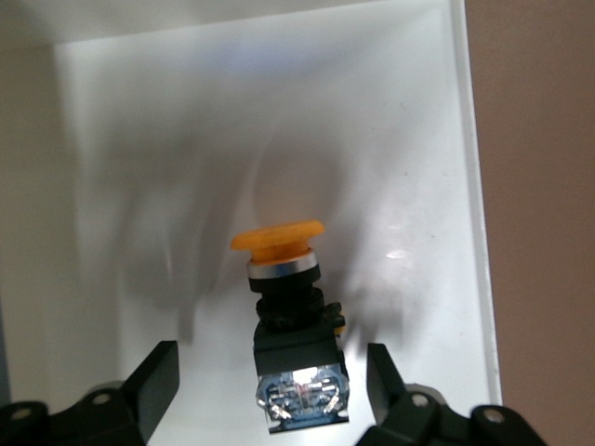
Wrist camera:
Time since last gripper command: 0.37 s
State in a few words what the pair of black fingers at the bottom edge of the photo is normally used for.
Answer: Gripping and holding objects
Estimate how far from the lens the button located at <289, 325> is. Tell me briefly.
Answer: About 14 centimetres.
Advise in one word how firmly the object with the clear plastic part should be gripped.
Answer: Gently
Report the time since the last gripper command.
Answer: 0.37 seconds
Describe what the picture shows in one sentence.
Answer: An orange mushroom-head push button with a black body and a clear-covered base lies in a white tray between two black gripper fingers, with a brown surface to the right.
